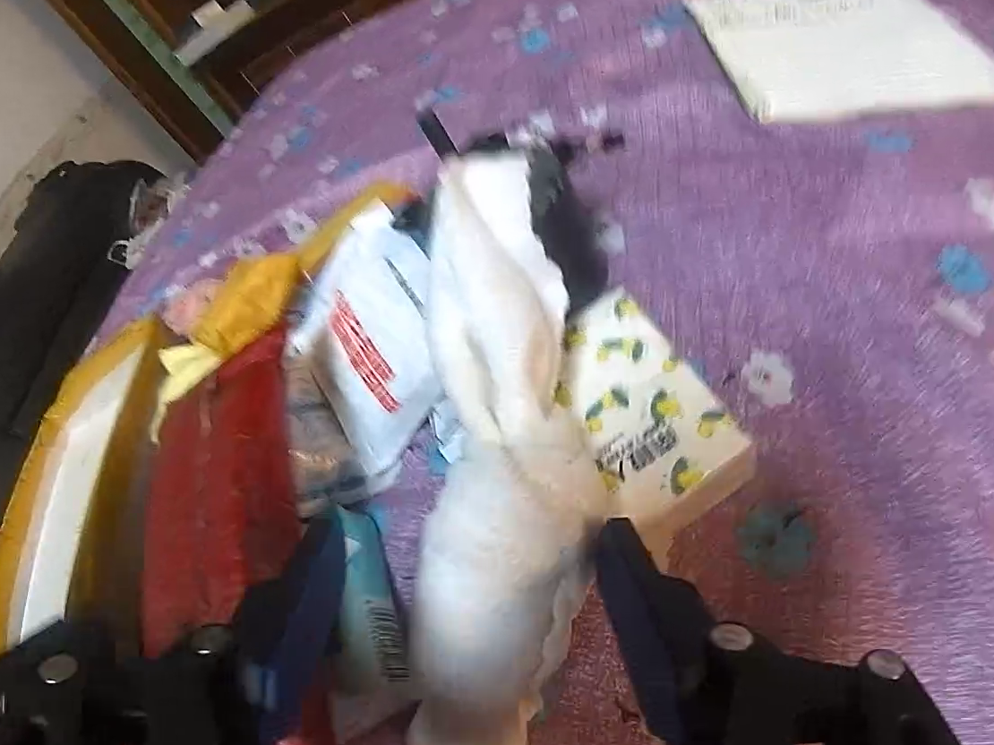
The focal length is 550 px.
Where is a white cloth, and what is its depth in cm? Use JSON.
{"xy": [506, 572], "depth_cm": 10.6}
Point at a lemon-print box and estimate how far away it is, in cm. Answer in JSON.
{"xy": [670, 451], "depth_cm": 13.8}
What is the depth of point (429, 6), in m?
0.547
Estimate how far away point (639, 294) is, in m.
0.199
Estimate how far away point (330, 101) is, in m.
0.504
